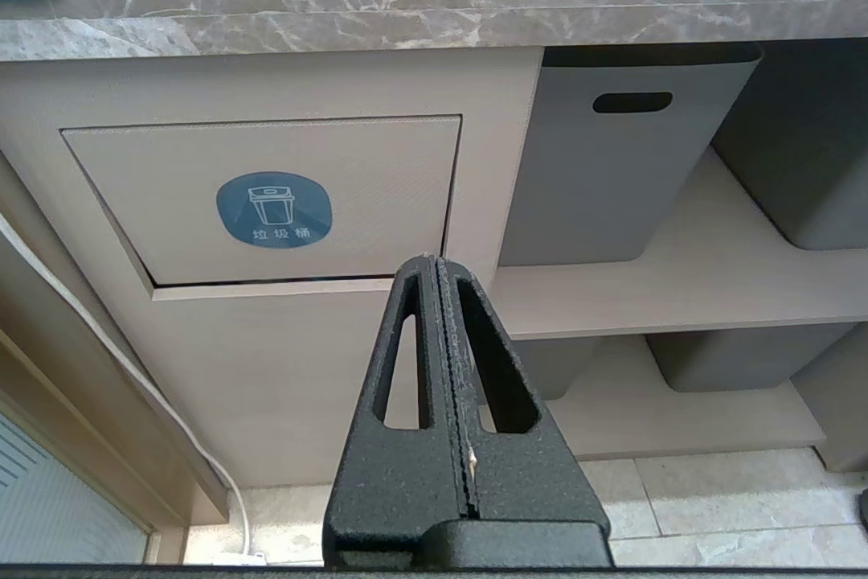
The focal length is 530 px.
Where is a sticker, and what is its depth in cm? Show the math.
Position in the image: (272, 202)
Opposite edges: (218, 209), (330, 209)
Size in pixels = 330 - 218 = 112 px
Real size ≈ 9.9 cm
Depth = focal length * real size / size in pixels = 530 * 9.9 / 112 = 46.8 cm
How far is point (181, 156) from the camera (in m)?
0.415
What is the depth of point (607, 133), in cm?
54.6
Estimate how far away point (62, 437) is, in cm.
58.9
